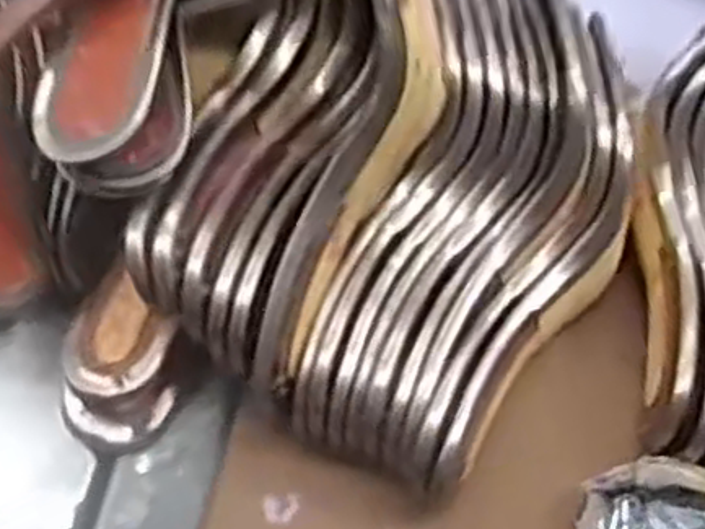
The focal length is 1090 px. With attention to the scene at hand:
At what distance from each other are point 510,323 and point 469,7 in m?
0.139

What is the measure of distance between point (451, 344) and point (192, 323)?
0.101 m

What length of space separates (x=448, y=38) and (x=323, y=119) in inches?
2.58

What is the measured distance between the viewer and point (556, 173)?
44.9cm

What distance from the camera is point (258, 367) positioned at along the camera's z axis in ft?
1.378

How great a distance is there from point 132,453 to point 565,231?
0.201 metres

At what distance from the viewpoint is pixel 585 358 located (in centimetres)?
48.8

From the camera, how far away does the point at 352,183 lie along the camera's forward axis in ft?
1.391

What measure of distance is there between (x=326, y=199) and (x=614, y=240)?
0.132 meters

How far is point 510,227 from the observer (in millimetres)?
445

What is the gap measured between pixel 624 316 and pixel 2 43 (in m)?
0.283

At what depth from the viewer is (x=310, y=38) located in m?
0.457

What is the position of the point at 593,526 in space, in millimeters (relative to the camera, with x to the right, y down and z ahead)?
(96, 105, 428)

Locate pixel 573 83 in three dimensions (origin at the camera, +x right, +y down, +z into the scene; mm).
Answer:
(89, -73, 438)

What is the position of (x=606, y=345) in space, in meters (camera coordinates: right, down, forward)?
(0.115, 0.037, 0.488)

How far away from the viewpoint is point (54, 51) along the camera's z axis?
42.2cm

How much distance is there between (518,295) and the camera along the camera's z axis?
0.442m

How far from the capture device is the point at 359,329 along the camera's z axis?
43.7 centimetres
